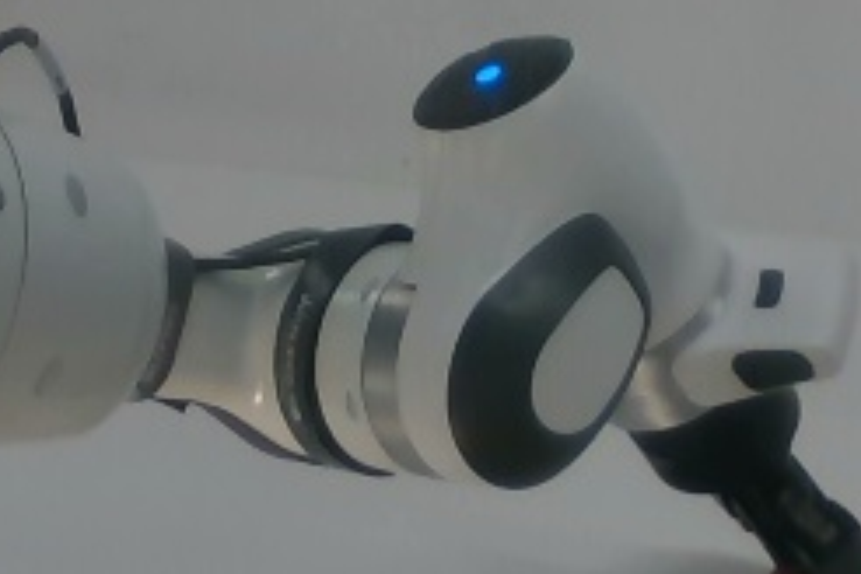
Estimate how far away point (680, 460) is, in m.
0.937
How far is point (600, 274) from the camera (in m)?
0.816
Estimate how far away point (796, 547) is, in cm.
97.9
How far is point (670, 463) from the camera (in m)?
0.942
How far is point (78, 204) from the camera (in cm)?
64.8
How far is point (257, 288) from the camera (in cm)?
86.9
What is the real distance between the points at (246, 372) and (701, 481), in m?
0.219
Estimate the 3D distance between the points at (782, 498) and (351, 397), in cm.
23.3
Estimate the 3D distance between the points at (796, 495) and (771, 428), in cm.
3.8
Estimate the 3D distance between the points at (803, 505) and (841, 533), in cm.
2.2
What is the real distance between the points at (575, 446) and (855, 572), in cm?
20.3
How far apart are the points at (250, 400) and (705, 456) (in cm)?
20.8
